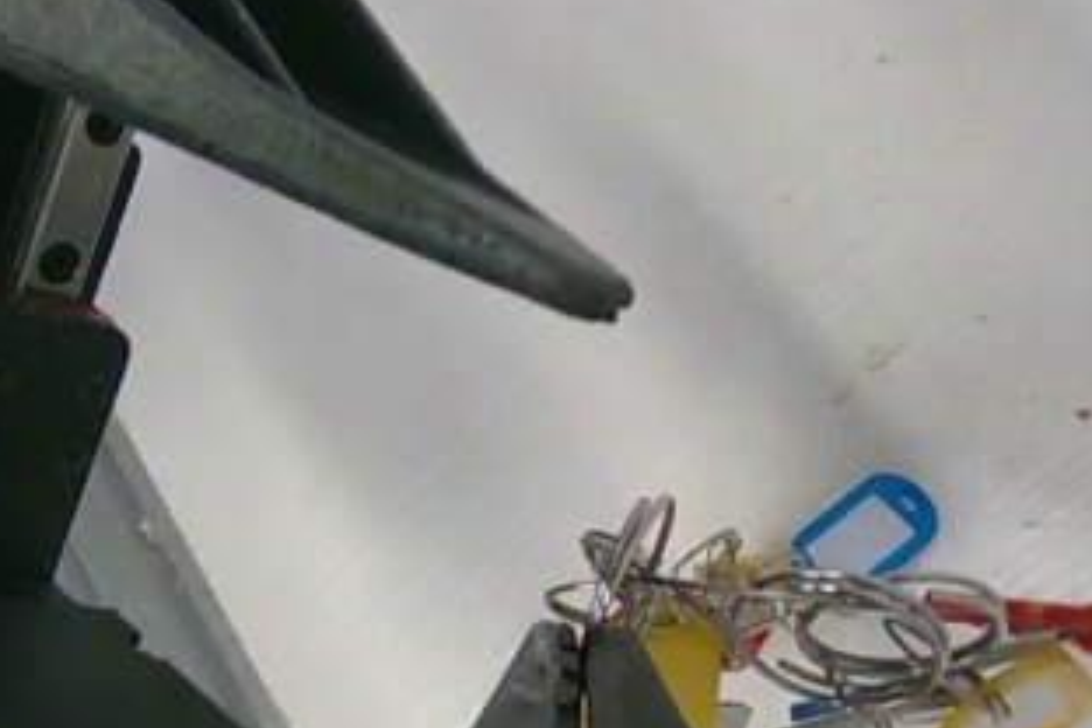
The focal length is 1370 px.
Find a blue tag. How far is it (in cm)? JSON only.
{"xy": [855, 533], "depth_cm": 35.0}
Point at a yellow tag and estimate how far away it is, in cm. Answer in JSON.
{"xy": [1041, 694], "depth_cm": 32.7}
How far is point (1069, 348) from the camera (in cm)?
33.7
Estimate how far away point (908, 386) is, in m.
0.35
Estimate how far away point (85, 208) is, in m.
0.18
